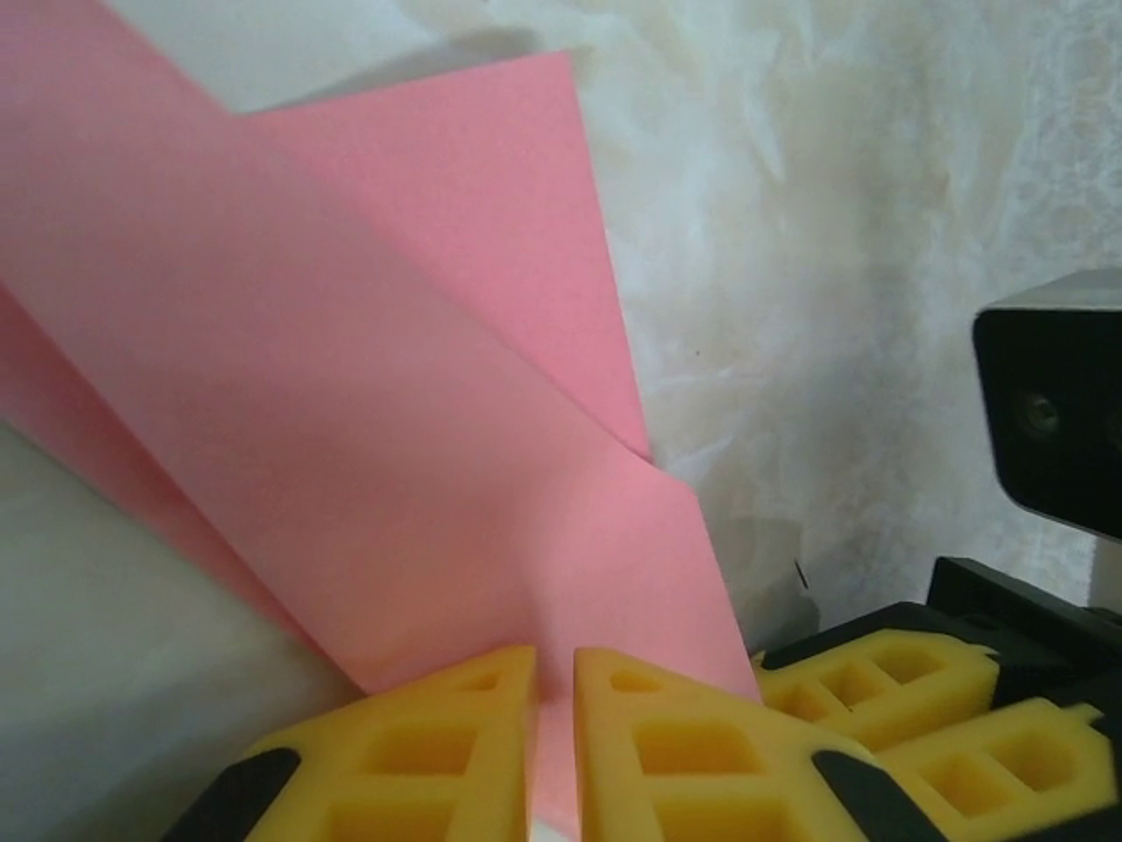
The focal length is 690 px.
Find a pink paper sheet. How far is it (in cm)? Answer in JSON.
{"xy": [433, 509], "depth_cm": 8.3}
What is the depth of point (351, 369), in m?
0.074
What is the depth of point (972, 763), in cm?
8.8
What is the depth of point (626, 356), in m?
0.104
